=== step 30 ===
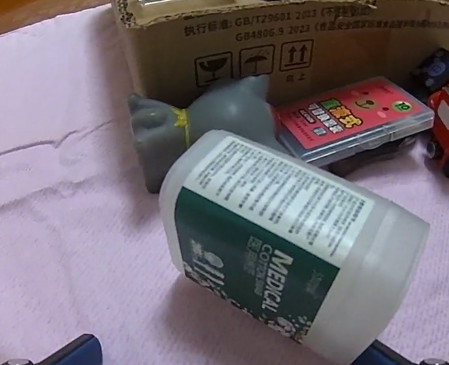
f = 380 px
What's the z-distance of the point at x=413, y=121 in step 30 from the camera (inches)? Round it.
Maybe 8 inches.

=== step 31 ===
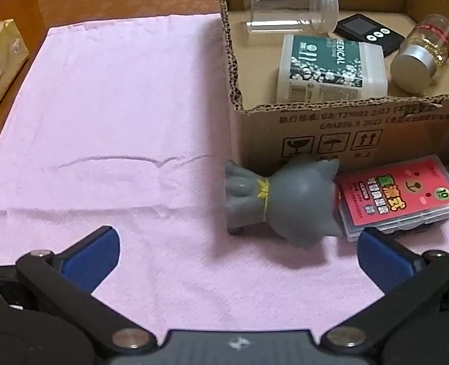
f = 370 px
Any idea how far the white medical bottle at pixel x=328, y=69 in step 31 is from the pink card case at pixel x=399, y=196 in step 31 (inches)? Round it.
Looks like 4 inches.

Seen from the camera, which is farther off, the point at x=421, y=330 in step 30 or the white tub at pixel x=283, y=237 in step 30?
That's the point at x=421, y=330 in step 30.

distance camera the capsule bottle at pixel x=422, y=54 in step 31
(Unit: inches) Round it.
It's roughly 11 inches from the lens.

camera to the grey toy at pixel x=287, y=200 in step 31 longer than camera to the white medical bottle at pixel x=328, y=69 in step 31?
no

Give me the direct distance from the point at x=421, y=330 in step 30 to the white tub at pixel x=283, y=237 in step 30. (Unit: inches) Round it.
Approximately 4 inches.

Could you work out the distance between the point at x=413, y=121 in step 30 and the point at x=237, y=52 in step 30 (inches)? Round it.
approx 4 inches

